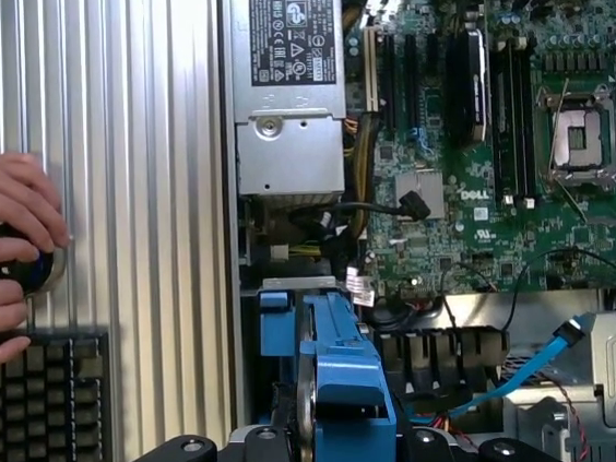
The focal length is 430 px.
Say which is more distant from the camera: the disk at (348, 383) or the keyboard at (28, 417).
keyboard

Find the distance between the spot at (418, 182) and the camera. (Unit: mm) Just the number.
400

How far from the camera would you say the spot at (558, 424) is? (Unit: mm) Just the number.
268

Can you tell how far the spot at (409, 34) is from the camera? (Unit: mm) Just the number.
410

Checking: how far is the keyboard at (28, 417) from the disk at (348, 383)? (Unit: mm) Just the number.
401

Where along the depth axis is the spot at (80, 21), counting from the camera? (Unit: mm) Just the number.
422

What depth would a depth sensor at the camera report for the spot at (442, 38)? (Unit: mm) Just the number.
410

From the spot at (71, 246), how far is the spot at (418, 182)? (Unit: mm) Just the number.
340

